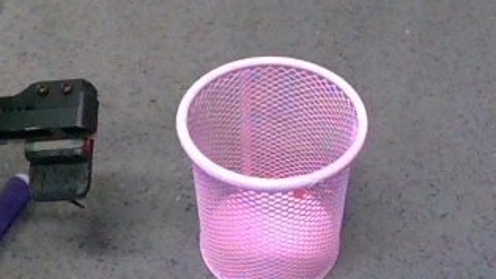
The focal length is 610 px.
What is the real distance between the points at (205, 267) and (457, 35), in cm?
29.5
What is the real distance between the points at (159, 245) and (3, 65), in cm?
21.9
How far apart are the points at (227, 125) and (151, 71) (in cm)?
15.2
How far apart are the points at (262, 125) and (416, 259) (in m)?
0.12
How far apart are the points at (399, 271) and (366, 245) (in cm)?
2.6
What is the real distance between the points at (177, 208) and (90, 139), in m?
0.10
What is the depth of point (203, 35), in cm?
49.5
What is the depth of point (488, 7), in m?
0.53
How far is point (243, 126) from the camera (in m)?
0.35
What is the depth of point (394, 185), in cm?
39.6
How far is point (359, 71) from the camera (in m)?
0.47
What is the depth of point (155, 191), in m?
0.39
